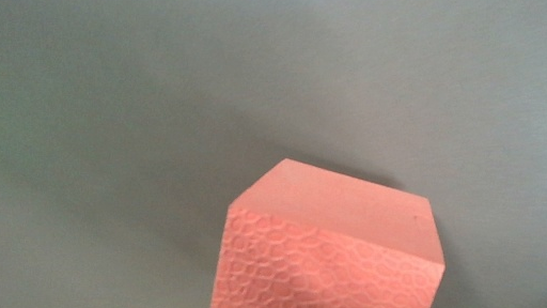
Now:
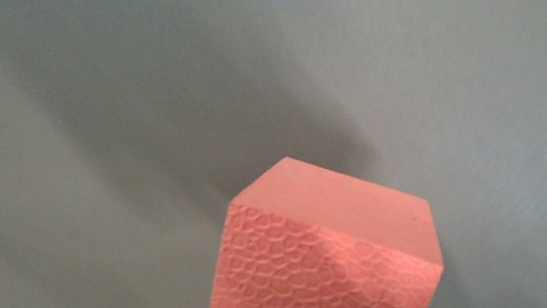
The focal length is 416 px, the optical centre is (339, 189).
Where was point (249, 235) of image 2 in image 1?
moved
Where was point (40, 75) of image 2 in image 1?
out of view
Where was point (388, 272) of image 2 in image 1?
moved
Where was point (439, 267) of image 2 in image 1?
moved
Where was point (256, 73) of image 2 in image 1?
out of view
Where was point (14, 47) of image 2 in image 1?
out of view
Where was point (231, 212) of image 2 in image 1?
moved
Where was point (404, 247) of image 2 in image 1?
moved
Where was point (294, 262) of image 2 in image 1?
moved
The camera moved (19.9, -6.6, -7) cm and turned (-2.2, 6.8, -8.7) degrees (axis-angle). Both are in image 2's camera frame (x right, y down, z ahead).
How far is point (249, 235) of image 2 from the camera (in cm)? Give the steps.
Match in image 1: it moved, so can't triangulate
Depth ~ 10.7 cm
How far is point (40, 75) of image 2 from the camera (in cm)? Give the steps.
Match in image 1: out of view, so can't triangulate
Depth ~ 21.9 cm
